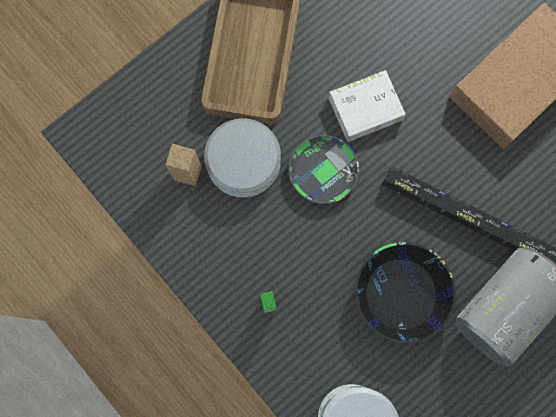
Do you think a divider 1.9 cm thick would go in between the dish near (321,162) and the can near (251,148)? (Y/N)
N.
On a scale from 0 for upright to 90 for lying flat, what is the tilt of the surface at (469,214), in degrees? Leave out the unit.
90
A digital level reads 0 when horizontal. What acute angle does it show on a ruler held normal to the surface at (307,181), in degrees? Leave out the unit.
90
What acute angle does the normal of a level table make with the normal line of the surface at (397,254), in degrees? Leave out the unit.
56
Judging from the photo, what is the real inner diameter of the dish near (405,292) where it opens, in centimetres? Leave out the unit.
10.4
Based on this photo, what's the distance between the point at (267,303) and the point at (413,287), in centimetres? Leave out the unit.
17.1
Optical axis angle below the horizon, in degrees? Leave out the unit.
80
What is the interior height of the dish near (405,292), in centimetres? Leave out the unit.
2.9
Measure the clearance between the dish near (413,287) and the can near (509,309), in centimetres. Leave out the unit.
0.6
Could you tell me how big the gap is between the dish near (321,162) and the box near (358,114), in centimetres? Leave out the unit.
0.6
